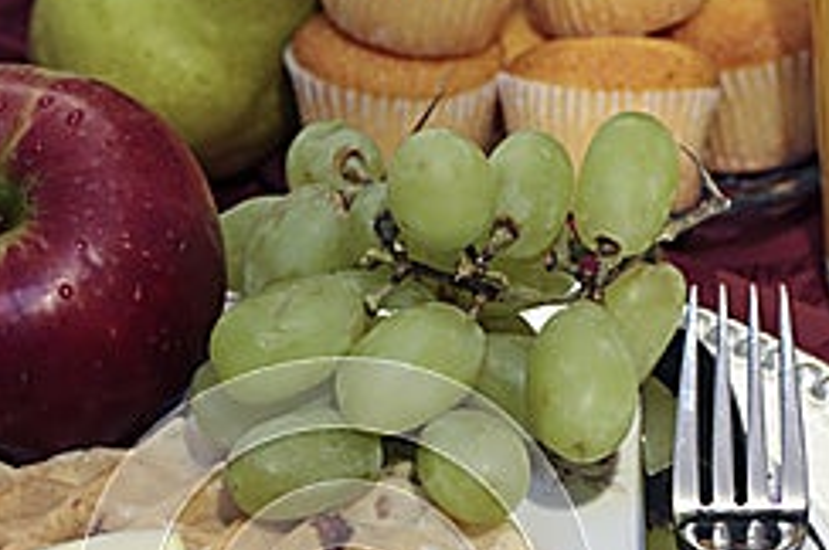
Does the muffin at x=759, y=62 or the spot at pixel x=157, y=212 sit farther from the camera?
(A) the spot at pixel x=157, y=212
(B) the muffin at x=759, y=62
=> (B)
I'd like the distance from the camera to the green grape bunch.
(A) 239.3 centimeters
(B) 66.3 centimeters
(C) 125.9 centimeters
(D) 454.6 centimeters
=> (B)
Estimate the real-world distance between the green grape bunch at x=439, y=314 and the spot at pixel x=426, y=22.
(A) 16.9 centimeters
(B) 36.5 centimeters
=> (A)
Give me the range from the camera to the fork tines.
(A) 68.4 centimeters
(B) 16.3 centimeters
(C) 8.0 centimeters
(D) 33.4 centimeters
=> (A)
